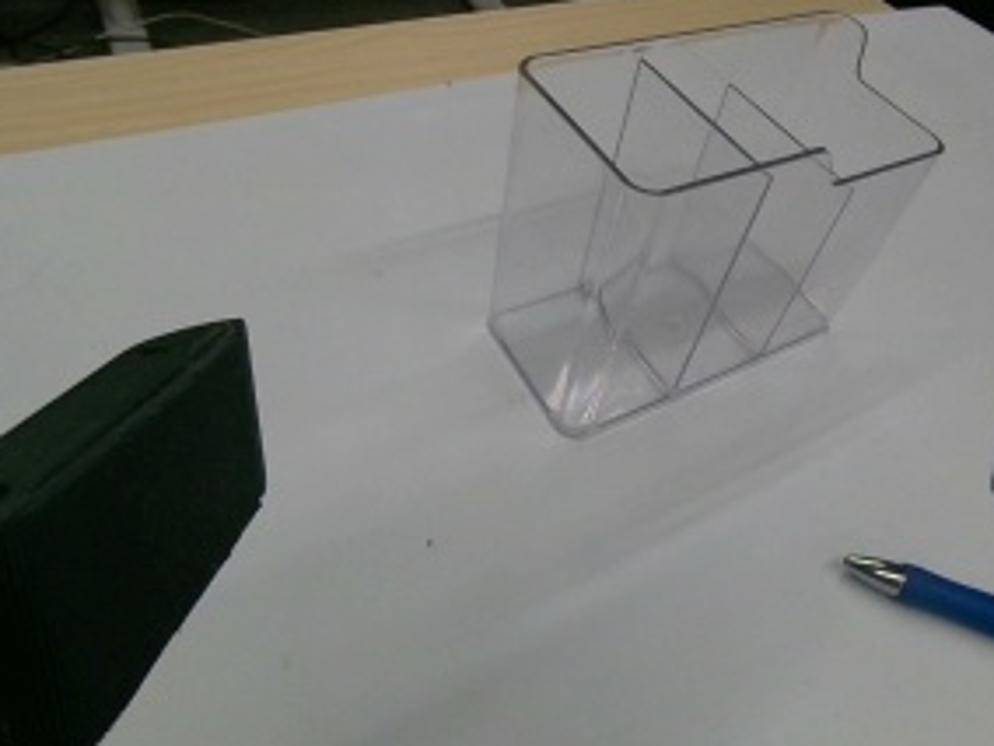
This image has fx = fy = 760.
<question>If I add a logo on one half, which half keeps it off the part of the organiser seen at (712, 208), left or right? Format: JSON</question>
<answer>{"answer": "left"}</answer>
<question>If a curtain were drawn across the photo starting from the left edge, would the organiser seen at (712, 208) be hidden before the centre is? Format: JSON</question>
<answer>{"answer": "no"}</answer>
